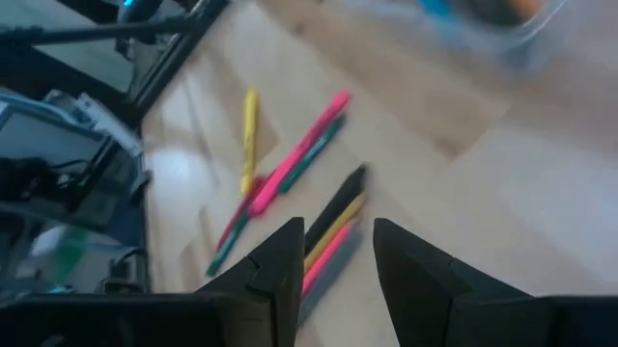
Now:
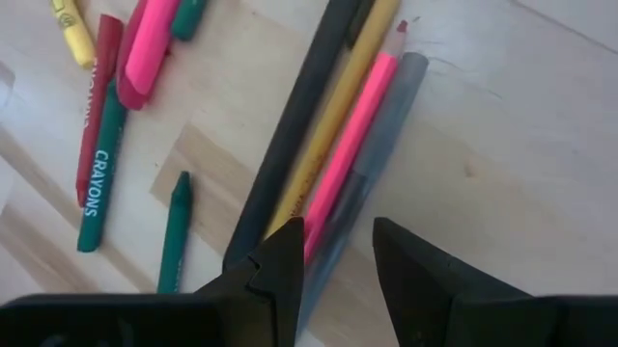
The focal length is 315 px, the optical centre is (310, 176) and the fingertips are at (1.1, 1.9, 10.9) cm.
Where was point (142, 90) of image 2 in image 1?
[259, 208]
